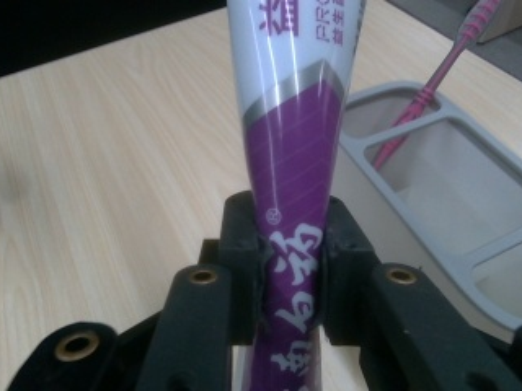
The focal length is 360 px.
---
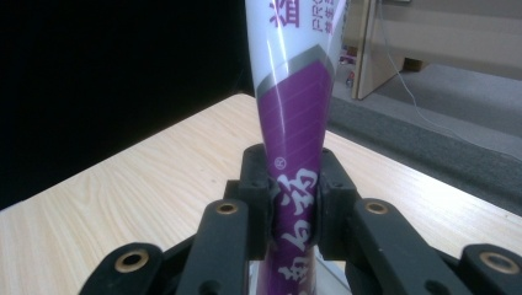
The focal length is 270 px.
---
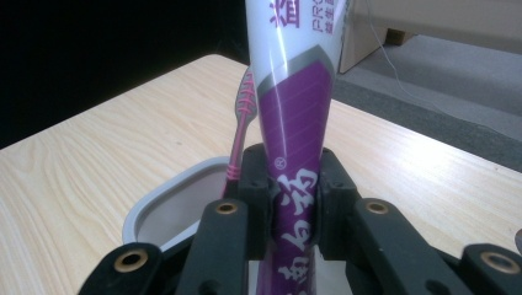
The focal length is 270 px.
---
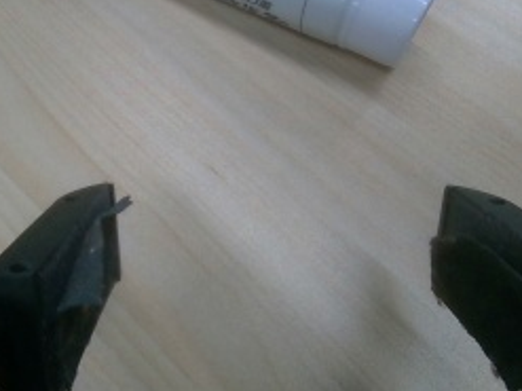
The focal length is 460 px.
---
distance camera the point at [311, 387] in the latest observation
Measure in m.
Approximately 0.115 m.
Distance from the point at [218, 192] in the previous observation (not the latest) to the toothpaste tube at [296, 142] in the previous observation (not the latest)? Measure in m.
0.103 m
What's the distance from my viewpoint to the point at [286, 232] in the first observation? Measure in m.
It's 0.083 m away.
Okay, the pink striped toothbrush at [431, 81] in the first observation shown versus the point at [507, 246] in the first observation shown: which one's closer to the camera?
That would be the point at [507, 246] in the first observation shown.
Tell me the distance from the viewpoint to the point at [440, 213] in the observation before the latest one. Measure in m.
It's 0.252 m away.
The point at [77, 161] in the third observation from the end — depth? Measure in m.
It's about 0.545 m away.
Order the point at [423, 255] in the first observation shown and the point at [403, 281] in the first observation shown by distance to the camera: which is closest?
The point at [403, 281] in the first observation shown.
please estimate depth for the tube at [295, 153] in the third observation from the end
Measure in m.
It's roughly 0.083 m from the lens.
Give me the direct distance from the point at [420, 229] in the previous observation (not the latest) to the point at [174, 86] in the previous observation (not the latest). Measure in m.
Straight line: 0.402 m.
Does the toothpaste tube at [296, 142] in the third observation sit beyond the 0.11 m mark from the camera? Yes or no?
no
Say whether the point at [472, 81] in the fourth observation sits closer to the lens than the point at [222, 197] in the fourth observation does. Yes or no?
no
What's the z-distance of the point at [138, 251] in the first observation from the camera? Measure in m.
I'd say 0.280 m.
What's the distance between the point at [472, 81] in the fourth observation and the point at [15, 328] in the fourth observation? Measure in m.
About 0.147 m.
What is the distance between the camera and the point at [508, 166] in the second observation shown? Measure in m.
About 1.179 m.
